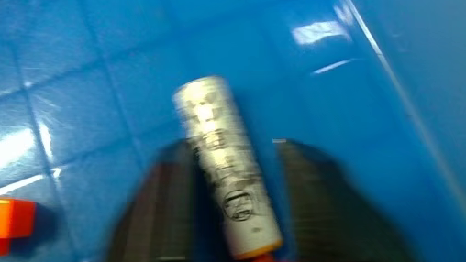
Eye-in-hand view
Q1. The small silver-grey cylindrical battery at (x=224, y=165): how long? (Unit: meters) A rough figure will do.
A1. 0.05 m.

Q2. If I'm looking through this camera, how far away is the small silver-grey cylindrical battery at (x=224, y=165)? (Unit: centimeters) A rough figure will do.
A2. It's roughly 10 cm from the lens.

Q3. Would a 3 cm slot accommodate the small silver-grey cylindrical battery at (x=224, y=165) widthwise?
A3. yes

